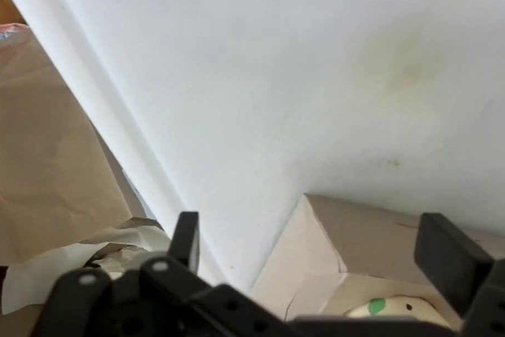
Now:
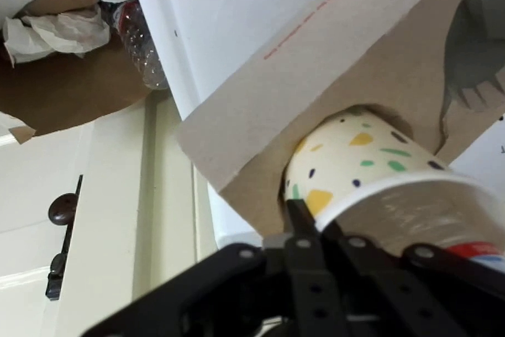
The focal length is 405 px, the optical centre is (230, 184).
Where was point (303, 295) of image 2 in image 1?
on the gripper
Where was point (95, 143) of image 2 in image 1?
out of view
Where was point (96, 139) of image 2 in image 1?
out of view
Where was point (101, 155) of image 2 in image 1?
out of view
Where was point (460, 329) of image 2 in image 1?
on the gripper
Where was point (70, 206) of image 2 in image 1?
out of view
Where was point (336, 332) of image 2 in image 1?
on the gripper
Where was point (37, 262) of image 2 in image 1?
out of view
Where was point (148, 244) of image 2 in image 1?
out of view
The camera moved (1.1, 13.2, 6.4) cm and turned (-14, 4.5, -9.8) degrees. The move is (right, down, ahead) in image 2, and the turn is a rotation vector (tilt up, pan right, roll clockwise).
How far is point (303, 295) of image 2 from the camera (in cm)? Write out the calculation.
In image 1: it moves with the camera, so can't triangulate
Depth by eye ≈ 9.4 cm
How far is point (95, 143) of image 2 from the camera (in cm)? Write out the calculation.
In image 1: out of view, so can't triangulate
Depth by eye ≈ 59.8 cm
